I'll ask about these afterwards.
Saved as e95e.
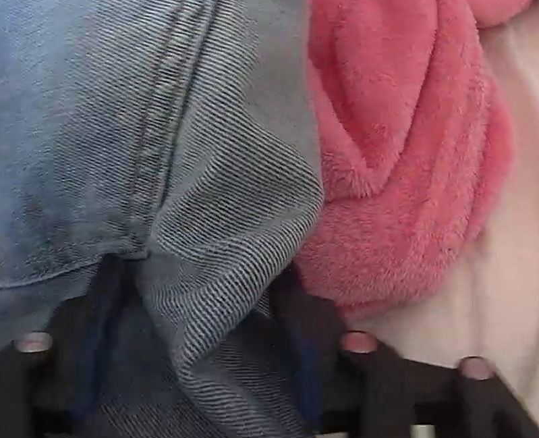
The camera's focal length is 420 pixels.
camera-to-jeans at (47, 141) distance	10.0 centimetres
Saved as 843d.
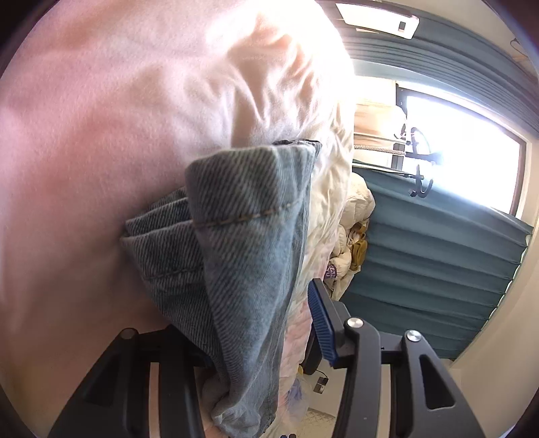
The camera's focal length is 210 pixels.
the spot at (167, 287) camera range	6.9 centimetres
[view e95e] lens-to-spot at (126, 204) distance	9.8 centimetres
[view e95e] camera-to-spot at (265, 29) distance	8.9 centimetres
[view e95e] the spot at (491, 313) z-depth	16.2 centimetres
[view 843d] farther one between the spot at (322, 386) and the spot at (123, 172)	the spot at (322, 386)
